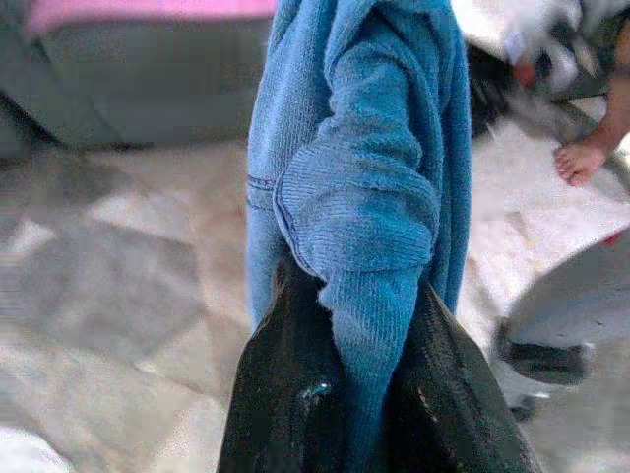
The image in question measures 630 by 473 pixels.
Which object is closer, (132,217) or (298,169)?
(298,169)

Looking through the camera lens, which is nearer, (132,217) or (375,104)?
(375,104)

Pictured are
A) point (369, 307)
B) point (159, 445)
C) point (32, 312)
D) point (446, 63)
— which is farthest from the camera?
point (32, 312)

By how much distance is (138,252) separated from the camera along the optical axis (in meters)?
0.940

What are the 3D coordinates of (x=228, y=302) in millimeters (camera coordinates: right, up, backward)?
(-197, -145, -877)

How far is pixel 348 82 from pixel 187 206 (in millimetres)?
994

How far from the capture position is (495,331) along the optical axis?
477mm

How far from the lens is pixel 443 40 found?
81 mm

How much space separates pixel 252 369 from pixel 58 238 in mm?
1094

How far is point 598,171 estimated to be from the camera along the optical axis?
1077 mm

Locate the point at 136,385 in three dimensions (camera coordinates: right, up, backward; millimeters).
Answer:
(-362, -298, -786)

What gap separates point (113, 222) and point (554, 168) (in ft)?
3.857

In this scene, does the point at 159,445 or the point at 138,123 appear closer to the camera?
the point at 159,445

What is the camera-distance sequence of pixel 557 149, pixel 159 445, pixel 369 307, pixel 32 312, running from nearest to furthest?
pixel 369 307 < pixel 159 445 < pixel 32 312 < pixel 557 149

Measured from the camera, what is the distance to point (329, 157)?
0.235 ft

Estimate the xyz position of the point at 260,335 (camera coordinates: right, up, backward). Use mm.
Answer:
(-9, -16, -65)

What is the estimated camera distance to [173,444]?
0.732 metres

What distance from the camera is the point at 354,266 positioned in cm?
6.1

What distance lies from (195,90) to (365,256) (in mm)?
960

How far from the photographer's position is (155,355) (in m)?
0.818

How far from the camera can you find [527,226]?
987mm

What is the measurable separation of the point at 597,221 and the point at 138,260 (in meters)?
1.138

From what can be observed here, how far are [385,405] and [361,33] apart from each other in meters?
0.070
